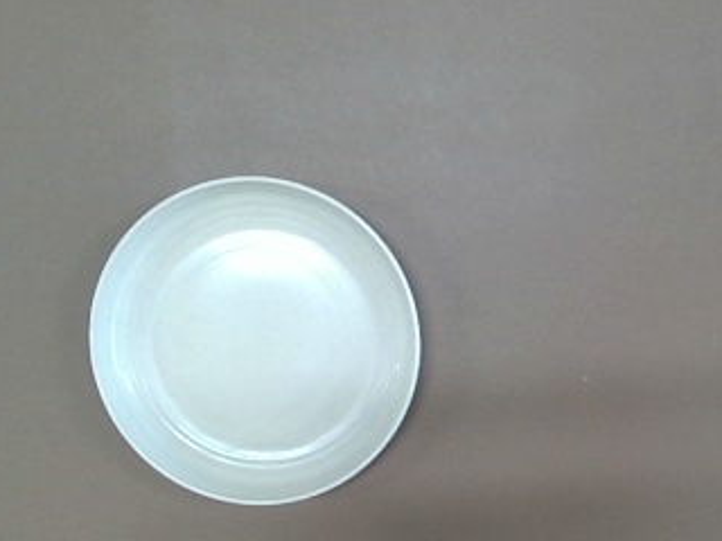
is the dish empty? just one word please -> yes
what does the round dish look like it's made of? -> glossy ceramic or plastic
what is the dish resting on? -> the dish is on a plain grey-brown surface.
Find the distance between the surface at [533, 400] and the camera. (Unit: cm) Number only. -> 53.8
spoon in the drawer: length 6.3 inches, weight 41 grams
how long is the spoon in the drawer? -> 6.3 inches
